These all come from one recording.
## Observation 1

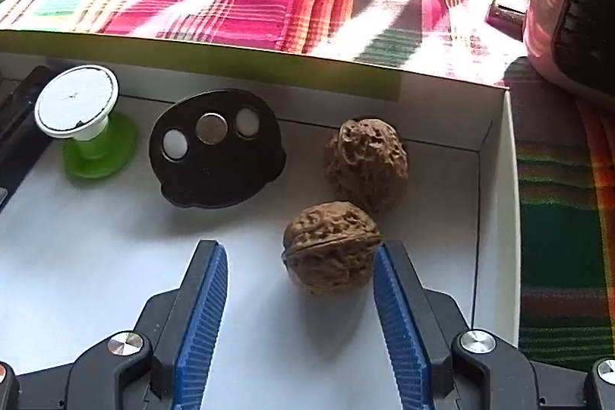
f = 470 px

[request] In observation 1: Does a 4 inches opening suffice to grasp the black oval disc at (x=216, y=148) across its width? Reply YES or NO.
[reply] YES.
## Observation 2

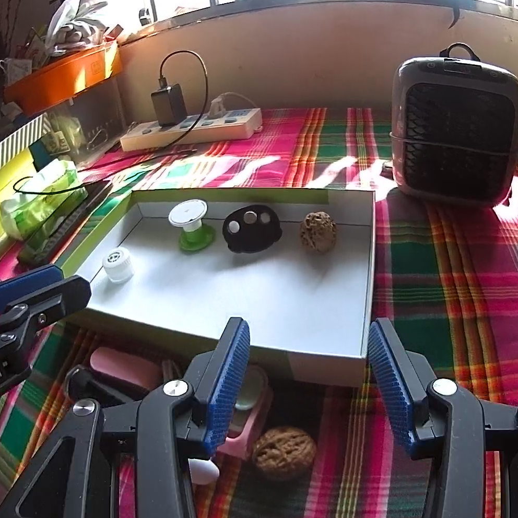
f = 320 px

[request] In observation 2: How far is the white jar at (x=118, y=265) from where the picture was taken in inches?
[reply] About 9.1 inches.
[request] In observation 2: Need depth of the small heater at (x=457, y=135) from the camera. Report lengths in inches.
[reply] Maybe 9.1 inches.
